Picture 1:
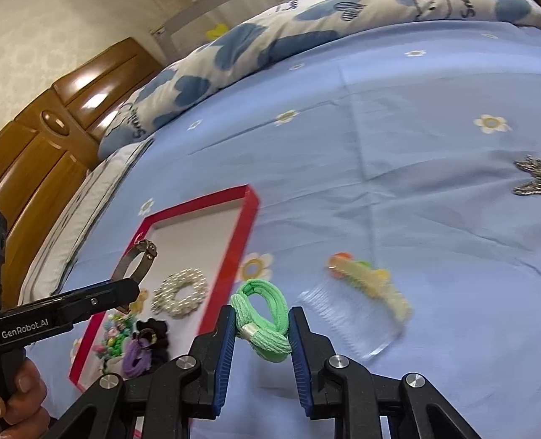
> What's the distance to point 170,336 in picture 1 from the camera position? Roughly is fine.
23 centimeters
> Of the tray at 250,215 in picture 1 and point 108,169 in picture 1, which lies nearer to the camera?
The tray at 250,215 in picture 1
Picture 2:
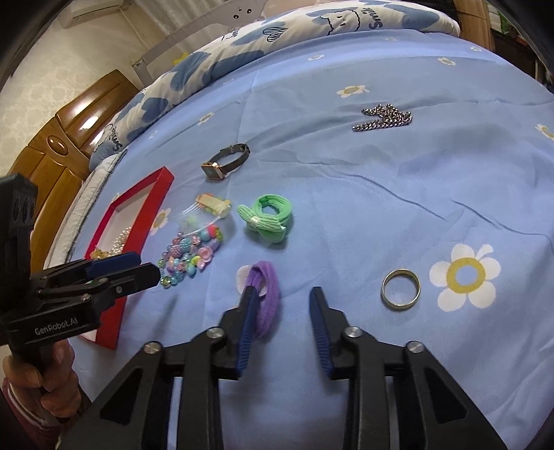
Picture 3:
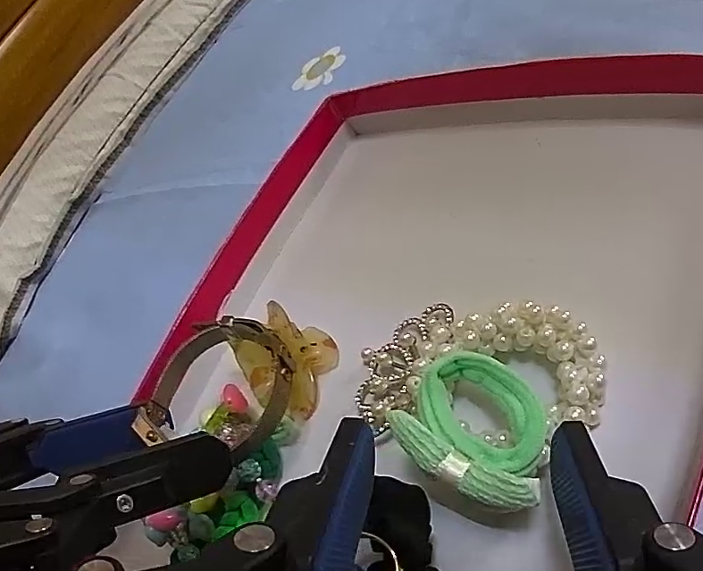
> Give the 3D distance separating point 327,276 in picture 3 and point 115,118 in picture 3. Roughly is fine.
44 centimeters
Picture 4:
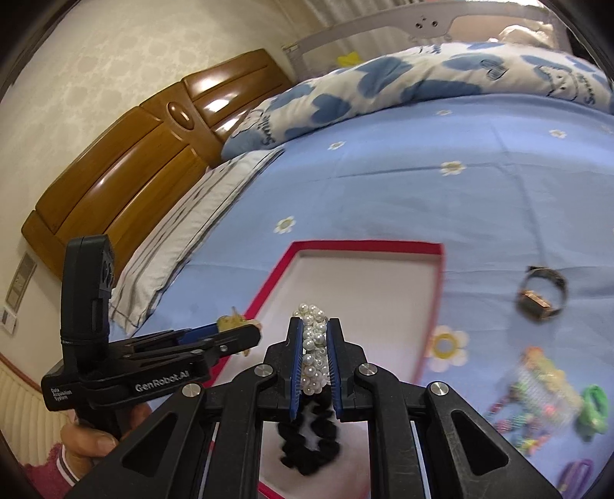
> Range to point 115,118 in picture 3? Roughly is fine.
56 centimeters
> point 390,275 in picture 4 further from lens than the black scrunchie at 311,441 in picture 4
Yes
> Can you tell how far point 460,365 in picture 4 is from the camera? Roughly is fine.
16 centimeters
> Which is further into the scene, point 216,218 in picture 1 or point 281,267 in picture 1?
Point 216,218 in picture 1
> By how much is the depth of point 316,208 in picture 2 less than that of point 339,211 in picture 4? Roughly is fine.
22 centimeters
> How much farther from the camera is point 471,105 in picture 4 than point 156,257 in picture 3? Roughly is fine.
8 centimeters
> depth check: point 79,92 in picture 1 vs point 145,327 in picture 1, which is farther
Point 79,92 in picture 1
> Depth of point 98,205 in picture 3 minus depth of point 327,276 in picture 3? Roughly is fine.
27 centimeters
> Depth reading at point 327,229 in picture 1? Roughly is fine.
24 centimeters
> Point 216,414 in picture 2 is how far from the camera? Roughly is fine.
4 centimeters
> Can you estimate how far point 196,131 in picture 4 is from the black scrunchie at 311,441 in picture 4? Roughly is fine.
122 centimeters
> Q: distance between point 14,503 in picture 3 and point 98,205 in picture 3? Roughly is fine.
46 centimeters
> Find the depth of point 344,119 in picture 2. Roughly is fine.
22 centimeters
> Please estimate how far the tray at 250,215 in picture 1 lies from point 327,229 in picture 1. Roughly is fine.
9 centimeters
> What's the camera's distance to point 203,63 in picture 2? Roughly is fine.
60 centimeters
